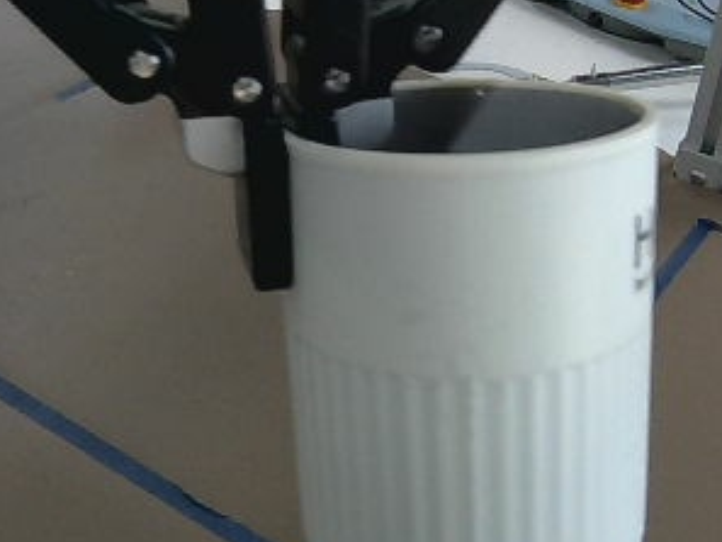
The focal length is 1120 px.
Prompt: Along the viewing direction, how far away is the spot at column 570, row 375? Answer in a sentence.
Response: The z-distance from the camera to the spot at column 570, row 375 is 0.216 m.

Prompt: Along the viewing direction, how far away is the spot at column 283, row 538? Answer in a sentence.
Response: The z-distance from the camera to the spot at column 283, row 538 is 0.459 m.

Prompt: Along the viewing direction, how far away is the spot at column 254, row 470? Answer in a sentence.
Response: The z-distance from the camera to the spot at column 254, row 470 is 0.486 m.

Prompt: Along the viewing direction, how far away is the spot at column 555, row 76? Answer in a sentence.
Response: The z-distance from the camera to the spot at column 555, row 76 is 1.052 m.

